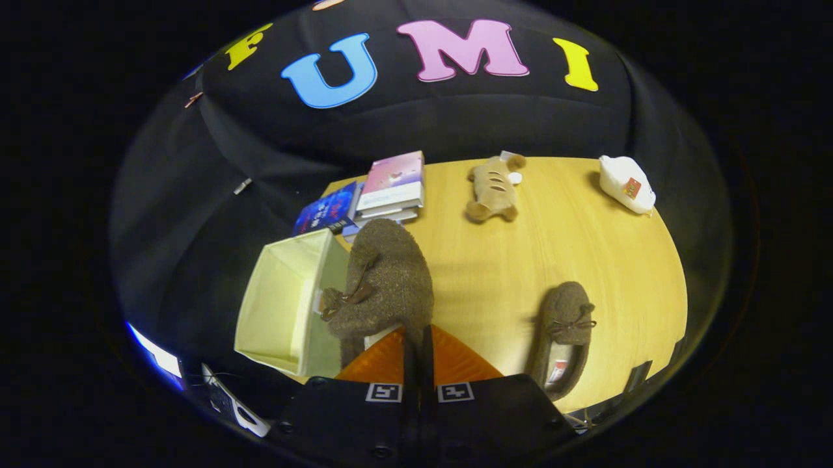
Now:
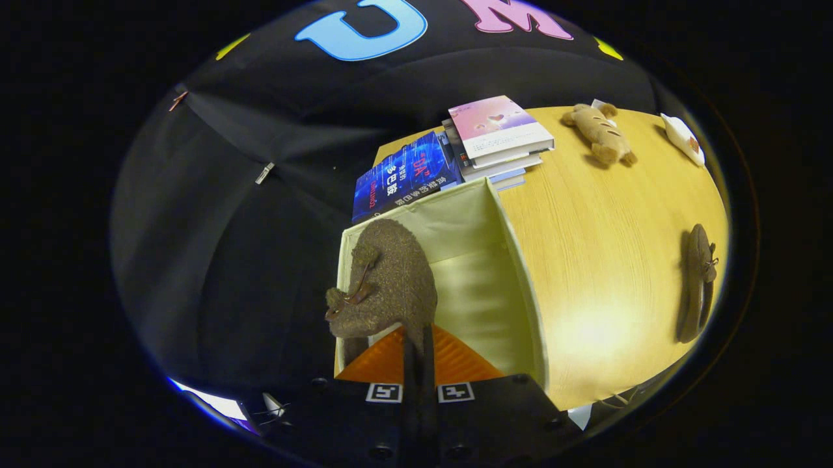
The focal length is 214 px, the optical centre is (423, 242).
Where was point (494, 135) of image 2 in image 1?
[381, 192]
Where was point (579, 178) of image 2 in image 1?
[447, 231]
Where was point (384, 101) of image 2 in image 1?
[339, 145]
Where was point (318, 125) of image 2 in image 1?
[289, 155]
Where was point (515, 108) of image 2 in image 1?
[416, 165]
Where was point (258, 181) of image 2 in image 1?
[236, 191]
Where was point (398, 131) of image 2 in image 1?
[348, 170]
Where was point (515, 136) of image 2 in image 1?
[392, 194]
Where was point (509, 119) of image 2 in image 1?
[402, 177]
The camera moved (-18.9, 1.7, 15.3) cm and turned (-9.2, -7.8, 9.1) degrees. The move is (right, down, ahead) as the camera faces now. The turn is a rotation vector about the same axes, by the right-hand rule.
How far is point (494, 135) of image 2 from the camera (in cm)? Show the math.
Match in image 1: (381, 192)
Lens distortion: too large to triangulate
Depth ≈ 32.5 cm
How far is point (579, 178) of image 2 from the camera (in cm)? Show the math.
Match in image 1: (447, 231)
Lens distortion: too large to triangulate
Depth ≈ 31.6 cm
